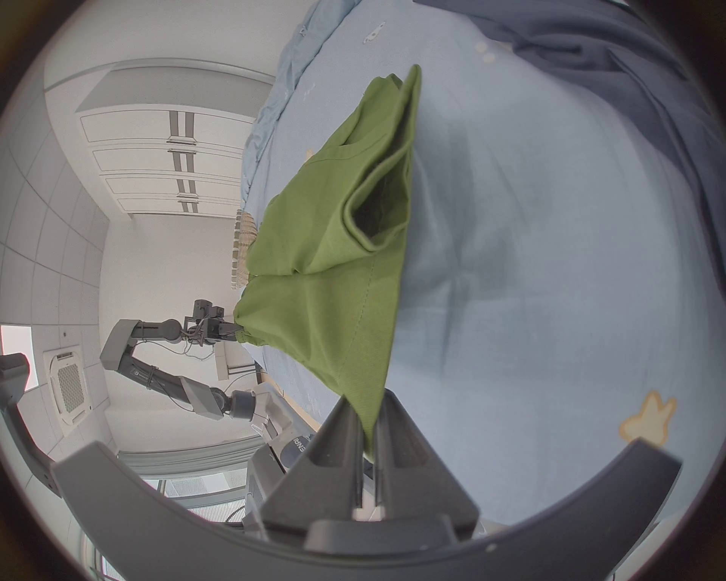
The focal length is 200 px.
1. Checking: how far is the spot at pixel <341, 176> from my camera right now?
0.147 m
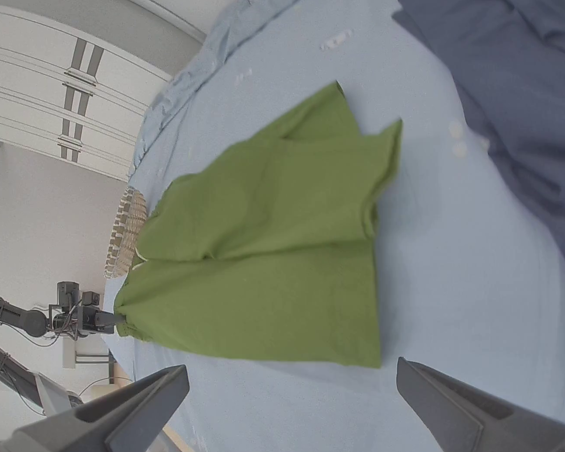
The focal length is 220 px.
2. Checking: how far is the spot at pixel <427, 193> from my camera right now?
0.136 m
